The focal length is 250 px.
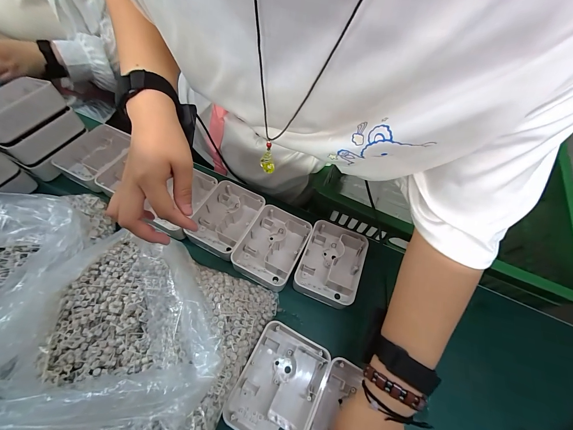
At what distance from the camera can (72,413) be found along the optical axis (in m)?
0.209

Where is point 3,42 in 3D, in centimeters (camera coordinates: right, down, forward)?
(-63.0, -38.3, 56.5)

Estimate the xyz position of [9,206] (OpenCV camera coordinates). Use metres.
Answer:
(-0.409, -0.012, 0.376)

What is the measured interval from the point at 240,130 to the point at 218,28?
0.195 meters

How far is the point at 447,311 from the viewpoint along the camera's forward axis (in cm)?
26.4

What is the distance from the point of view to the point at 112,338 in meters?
0.326

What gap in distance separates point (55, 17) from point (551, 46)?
901mm

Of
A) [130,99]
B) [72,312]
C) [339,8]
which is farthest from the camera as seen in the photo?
[72,312]

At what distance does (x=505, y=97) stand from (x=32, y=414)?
410 mm

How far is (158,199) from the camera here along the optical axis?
0.795 ft

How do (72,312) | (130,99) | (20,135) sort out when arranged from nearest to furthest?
(130,99), (72,312), (20,135)

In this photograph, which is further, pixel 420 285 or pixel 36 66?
pixel 36 66

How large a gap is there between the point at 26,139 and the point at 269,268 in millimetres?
466

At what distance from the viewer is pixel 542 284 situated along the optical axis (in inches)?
17.02

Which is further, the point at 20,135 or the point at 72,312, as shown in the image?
the point at 20,135

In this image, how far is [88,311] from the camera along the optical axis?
12.93 inches

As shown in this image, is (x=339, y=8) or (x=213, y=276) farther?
(x=213, y=276)

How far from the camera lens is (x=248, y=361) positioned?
0.338m

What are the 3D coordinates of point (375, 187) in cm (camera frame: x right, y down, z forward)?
(30.5, -9.4, 87.3)

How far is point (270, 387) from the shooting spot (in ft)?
1.152

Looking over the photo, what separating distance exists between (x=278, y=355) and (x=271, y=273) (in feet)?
0.402

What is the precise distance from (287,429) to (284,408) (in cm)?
2.3

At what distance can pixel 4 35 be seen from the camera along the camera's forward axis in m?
0.615
